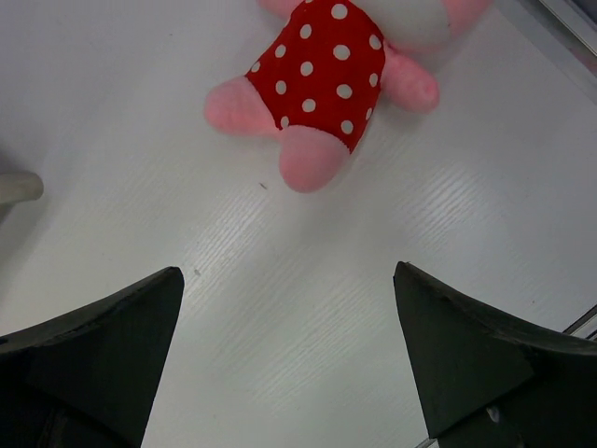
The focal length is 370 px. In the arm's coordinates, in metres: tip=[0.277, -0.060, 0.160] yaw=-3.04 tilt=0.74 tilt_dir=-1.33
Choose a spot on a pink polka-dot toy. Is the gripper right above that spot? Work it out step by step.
Pink polka-dot toy: pixel (310, 93)
Going straight down, the gripper lands at: (318, 226)
Gap right in the picture ≈ 0.003 m
Gap up in the picture ≈ 0.083 m
Picture right, in the arm's axes = (cos(yaw), sin(yaw)) = (cos(-3.04), sin(-3.04)) = (-0.995, -0.101)
Picture up, in the arm's axes = (-sin(yaw), cos(yaw)) = (0.101, -0.995)
Move = gap right × picture right + gap up × picture up = 0.003 × (-0.995, -0.101) + 0.083 × (0.101, -0.995) = (0.005, -0.083) m
Target = tip + move = (0.277, -0.060) + (0.005, -0.083) = (0.282, -0.143) m
Length of the move = √(0.005² + (-0.083)²) = 0.083 m
Lined up (within 0.02 m)? 0.083 ≥ 0.02, so no
